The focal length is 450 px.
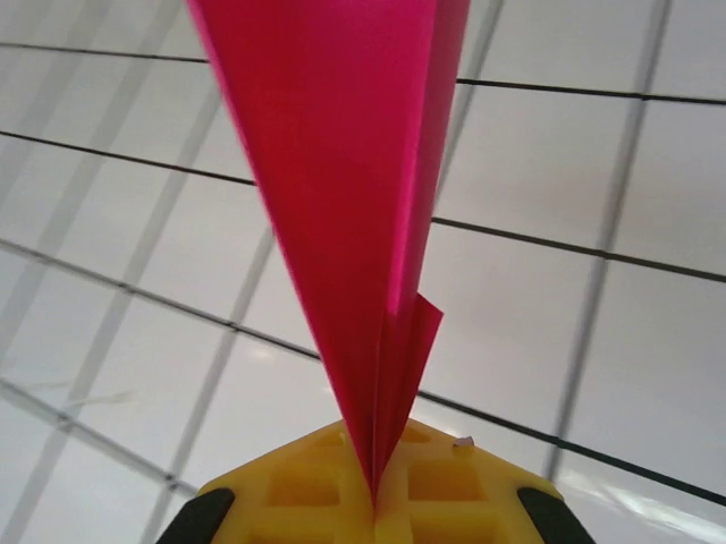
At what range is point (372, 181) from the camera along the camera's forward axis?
0.07 m

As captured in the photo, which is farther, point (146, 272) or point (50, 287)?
point (50, 287)

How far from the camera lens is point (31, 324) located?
0.35 m

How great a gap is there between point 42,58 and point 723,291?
0.61 m

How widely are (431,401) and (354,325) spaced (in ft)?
0.61

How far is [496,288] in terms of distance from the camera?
0.25 m

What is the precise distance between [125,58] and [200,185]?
0.19m

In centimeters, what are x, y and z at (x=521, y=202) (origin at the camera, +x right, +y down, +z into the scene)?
(9.2, -4.3, 26.0)

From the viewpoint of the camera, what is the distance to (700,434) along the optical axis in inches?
7.93

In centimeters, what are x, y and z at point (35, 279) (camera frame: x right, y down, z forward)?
(-26.8, 0.2, 36.4)

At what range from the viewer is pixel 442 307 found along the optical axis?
0.836ft

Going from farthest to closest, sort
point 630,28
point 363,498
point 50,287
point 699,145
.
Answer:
point 50,287, point 630,28, point 699,145, point 363,498

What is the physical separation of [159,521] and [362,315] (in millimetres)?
271

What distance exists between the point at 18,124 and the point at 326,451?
1.723 feet

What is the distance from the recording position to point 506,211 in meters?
0.26

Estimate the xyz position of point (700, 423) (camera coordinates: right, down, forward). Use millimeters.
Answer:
(154, 67, 203)

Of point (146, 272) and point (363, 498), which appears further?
point (146, 272)

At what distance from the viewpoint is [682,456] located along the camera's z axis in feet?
0.66

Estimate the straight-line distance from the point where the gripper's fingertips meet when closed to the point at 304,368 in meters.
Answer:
0.18

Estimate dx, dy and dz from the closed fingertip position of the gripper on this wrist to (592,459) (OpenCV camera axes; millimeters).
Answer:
(107, 53, 118)

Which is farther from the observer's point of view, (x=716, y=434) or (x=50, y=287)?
(x=50, y=287)

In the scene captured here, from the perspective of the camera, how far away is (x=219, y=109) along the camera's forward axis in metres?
0.36

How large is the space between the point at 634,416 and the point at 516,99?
7.65 inches

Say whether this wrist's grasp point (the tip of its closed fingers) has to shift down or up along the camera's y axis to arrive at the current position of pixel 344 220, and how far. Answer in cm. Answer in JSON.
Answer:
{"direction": "up", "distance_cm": 4.3}

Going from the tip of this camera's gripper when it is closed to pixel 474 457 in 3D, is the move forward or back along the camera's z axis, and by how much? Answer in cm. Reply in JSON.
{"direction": "back", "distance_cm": 2.2}

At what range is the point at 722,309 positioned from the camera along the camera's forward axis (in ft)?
0.70

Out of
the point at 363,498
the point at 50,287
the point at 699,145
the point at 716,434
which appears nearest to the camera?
the point at 363,498
